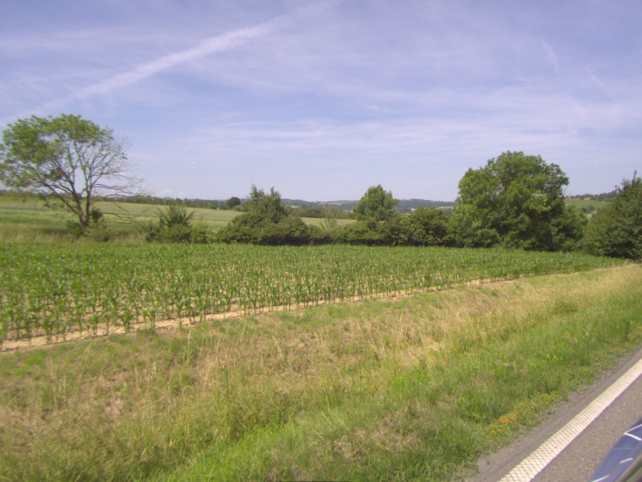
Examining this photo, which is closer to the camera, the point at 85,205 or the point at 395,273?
the point at 395,273

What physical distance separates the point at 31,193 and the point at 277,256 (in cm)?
2626

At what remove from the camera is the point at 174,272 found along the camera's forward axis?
52.4 feet

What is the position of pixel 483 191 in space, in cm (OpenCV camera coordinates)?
(1886, -551, 4636)

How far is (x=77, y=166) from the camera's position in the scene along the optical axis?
35.0 meters

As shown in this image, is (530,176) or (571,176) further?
(571,176)

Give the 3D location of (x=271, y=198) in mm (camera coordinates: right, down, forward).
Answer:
(-4486, -3715, 36268)

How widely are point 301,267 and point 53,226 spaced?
3396 centimetres

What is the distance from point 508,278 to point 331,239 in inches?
778

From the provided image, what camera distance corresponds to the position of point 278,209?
36.9 m

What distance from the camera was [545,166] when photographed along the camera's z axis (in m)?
47.7

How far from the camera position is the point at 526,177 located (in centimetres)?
4529

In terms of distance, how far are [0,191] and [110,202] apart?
29.4ft

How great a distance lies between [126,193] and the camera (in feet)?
128

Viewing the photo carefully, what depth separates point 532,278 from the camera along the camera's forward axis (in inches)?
794

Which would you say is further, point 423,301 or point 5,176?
point 5,176

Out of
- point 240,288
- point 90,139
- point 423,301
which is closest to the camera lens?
point 240,288

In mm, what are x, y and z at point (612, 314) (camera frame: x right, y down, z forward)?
(5515, 1329, 7598)

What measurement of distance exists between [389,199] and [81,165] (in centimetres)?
2816

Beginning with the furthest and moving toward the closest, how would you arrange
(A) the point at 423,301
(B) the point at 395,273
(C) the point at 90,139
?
(C) the point at 90,139, (B) the point at 395,273, (A) the point at 423,301

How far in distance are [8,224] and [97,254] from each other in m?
30.9

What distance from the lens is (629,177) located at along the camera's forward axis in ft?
145

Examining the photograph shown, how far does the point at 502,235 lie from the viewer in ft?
152
